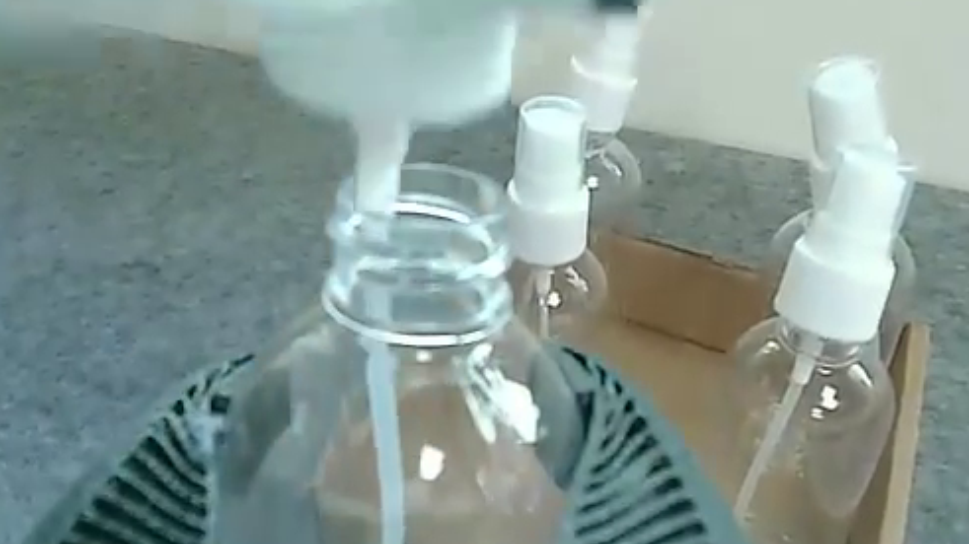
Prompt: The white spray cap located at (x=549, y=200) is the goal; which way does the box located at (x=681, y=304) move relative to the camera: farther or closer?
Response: Closer

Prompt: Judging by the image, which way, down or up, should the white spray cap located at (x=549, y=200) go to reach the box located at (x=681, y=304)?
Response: Down

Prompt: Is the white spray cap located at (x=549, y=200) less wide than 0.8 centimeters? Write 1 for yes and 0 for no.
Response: 0

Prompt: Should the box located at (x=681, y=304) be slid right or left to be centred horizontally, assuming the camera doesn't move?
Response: Left

